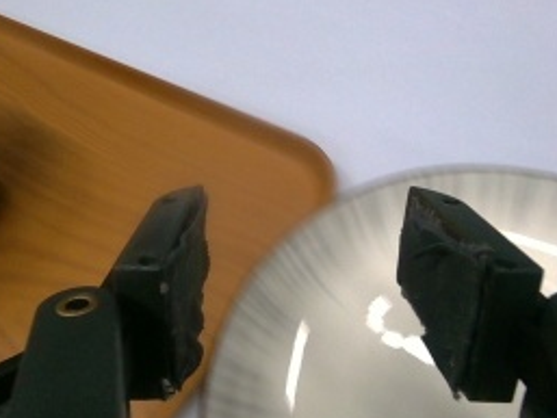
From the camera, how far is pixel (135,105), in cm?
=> 27.9 centimetres.
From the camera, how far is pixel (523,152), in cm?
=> 22.6 centimetres.
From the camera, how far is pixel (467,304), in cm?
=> 7.8 centimetres.
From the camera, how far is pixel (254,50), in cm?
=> 30.2 centimetres.
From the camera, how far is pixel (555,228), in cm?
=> 17.8 centimetres.
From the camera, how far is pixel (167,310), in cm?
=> 7.5 centimetres.
